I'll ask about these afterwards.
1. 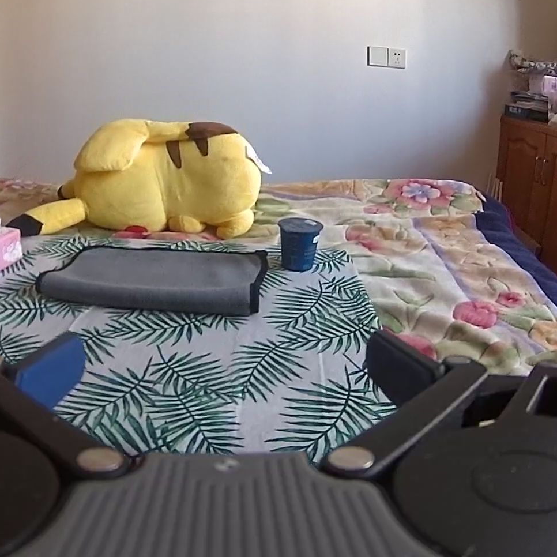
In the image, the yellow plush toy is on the left.
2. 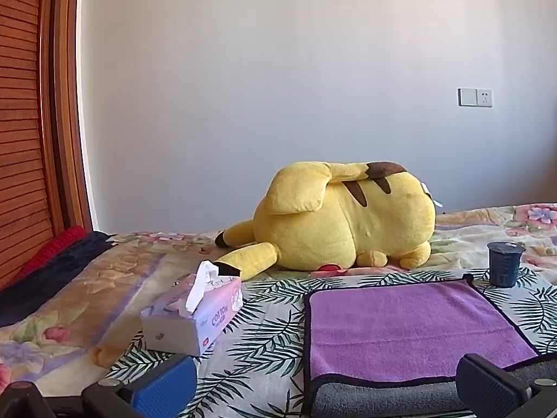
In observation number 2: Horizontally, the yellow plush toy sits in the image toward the right.
